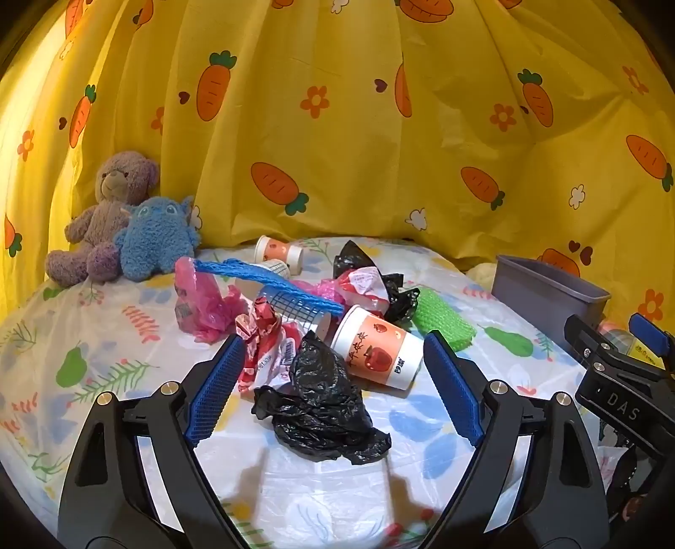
Is it the checked paper cup at (291, 306) or the crumpled red-and-white wrapper at (263, 342) that's closer to the camera? The crumpled red-and-white wrapper, I think.
how far away is the point at (327, 433) from the camera in this shot
(Unit: cm) Its depth is about 16.4 centimetres.
Tell me whether the blue plush toy at (156, 239) is closer to the camera than the pink plastic bag at (198, 302). Yes or no? No
Can you measure the blue plush toy at (156, 239) to the yellow carrot-print curtain at (358, 127) in cm? My estimate is 48.0 centimetres.
